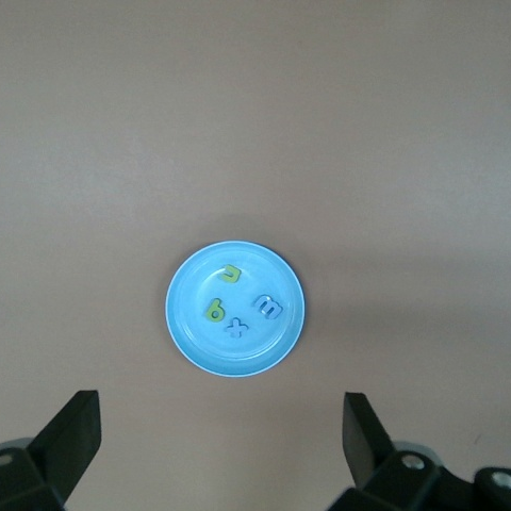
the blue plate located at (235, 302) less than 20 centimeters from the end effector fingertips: no
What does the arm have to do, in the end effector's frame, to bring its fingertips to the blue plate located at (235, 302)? left 0.7 centimeters, then down 4.0 centimeters, then forward 44.4 centimeters
